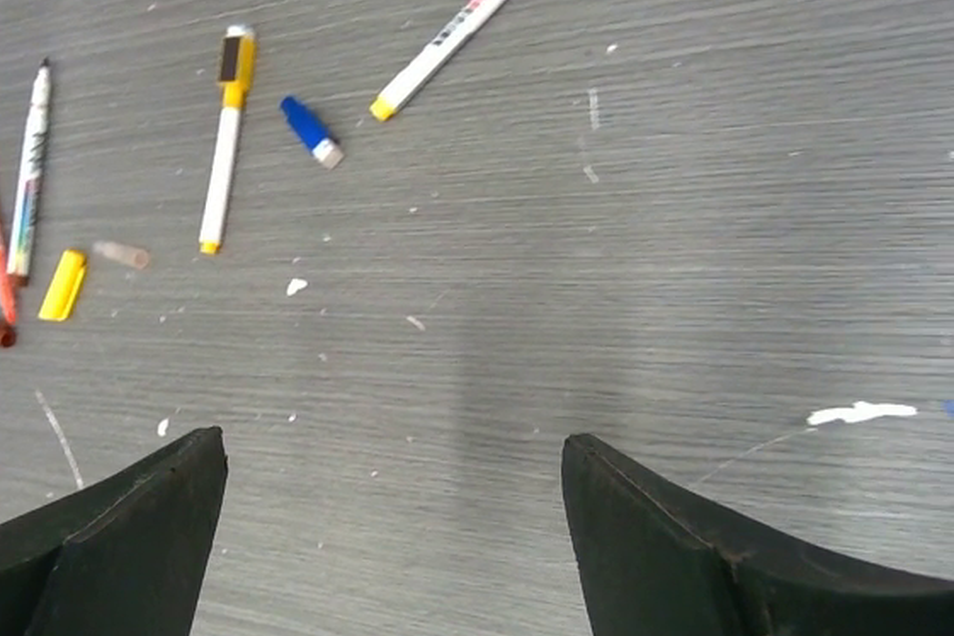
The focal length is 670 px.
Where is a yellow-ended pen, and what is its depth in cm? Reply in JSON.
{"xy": [237, 53], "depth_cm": 32.5}
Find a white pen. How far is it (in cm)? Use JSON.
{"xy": [29, 181], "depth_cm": 38.5}
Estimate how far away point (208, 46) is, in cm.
34.6
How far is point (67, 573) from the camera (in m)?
0.080
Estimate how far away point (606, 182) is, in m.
0.266
